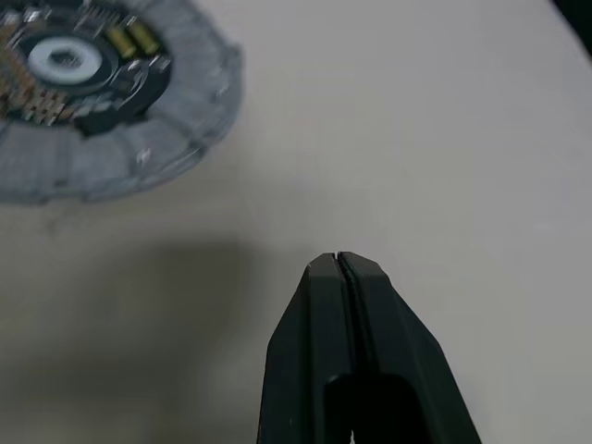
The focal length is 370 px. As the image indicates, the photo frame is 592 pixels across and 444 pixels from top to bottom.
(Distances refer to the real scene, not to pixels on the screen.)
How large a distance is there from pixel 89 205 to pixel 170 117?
0.122 ft

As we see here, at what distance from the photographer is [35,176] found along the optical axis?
0.313ft

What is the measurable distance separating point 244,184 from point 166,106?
35 millimetres

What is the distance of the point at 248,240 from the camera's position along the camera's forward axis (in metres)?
0.116

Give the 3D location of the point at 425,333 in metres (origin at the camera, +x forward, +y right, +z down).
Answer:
(0.067, 0.025, 0.020)

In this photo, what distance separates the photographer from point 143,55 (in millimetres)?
122

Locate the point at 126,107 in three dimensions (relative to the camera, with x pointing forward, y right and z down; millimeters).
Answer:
(110, -50, -35)

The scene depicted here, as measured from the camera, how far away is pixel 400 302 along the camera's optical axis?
0.233ft

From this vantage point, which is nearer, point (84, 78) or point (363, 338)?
point (363, 338)

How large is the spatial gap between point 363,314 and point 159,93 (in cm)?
9.5

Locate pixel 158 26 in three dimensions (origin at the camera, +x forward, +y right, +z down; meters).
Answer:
(0.130, -0.048, -0.070)

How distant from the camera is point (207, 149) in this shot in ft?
0.425

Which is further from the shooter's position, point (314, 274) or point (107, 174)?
point (107, 174)

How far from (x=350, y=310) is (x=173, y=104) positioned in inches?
3.49

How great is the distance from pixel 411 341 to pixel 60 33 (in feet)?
0.439

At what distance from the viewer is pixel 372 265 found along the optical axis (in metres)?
0.082

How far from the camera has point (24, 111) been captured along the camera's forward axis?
0.325 ft

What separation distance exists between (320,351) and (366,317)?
0.011m

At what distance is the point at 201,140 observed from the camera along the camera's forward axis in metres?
0.121

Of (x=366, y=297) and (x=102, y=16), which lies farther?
(x=102, y=16)

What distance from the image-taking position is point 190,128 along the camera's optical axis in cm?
11.8
